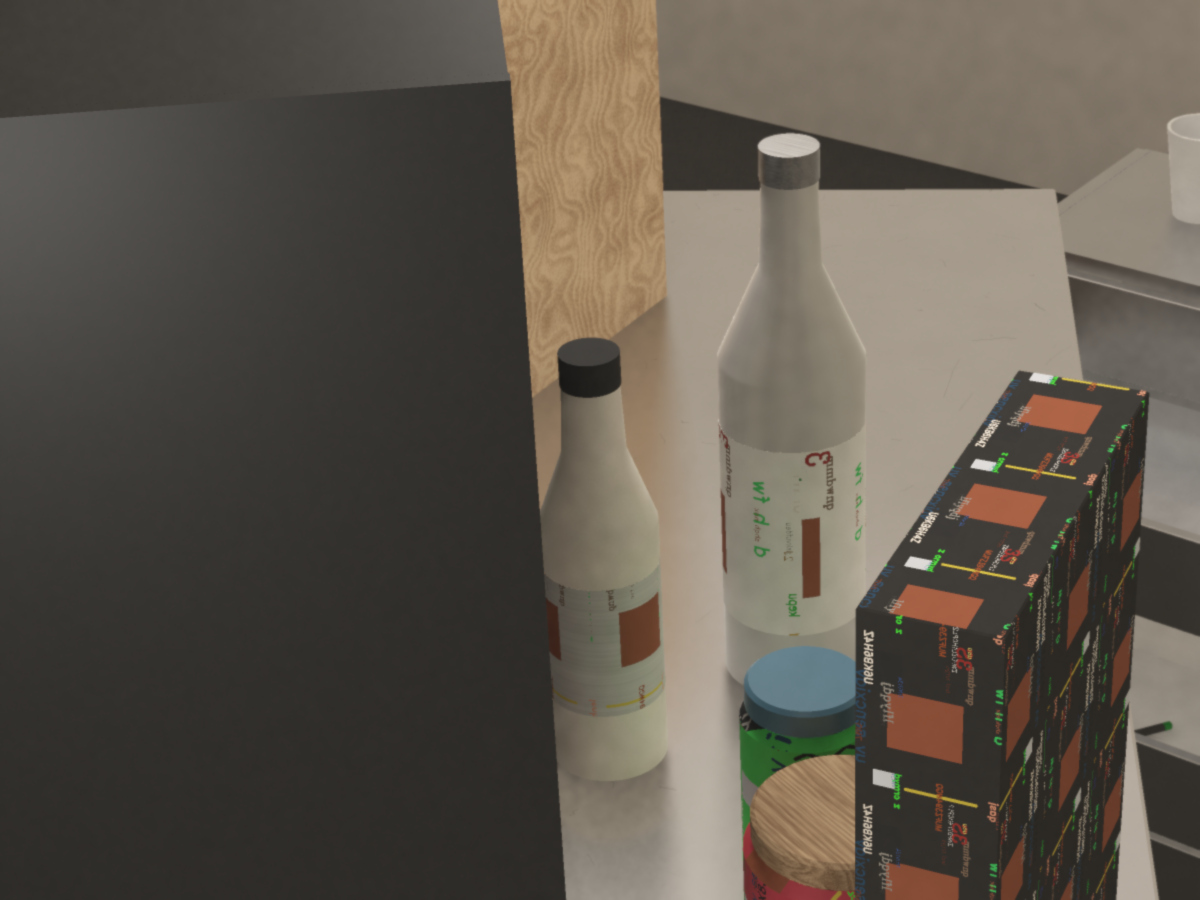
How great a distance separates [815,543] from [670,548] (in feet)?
0.649

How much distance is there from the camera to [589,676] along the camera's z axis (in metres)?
1.282

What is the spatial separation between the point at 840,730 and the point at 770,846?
85 millimetres

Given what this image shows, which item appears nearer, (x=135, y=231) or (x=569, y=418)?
(x=135, y=231)

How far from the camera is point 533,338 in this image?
166.3 centimetres

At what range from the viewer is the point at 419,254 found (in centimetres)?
85.7

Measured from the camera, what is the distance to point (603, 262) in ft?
5.634

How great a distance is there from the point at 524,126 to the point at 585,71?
72mm

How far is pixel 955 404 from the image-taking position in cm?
164.4

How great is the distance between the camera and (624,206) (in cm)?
172.4

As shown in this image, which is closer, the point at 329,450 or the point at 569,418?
the point at 329,450

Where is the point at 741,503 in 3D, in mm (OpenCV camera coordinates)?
(73, 28, 1323)

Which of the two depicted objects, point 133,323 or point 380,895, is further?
point 380,895

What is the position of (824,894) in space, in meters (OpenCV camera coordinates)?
(0.096, 0.189, 1.094)

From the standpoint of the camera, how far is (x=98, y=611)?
91.4 cm

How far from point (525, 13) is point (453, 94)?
0.753 meters

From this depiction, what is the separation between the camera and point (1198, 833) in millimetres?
2339
